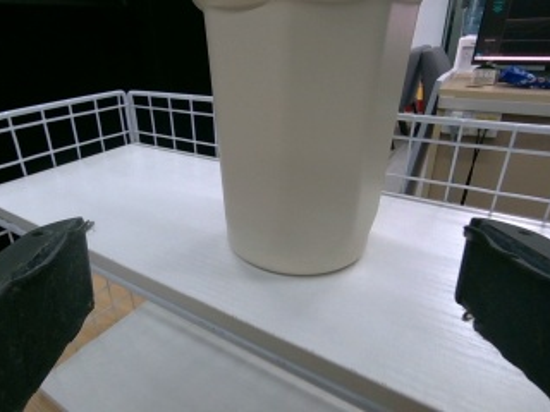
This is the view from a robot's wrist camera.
The range from the camera to the cup at (299, 129) is one hundred thirty-three millimetres.
The estimated depth of the shelf at (162, 224) from the camera is two hundred eight millimetres.
Of the surface at (351, 297) and the surface at (513, 79), the camera is closer to the surface at (351, 297).
The surface at (277, 234) lies at roughly one hundred fifty-five millimetres from the camera.
The depth of the surface at (528, 76) is one thousand three hundred fourteen millimetres.
The distance between the lens and the surface at (342, 98) is one hundred twenty-nine millimetres.
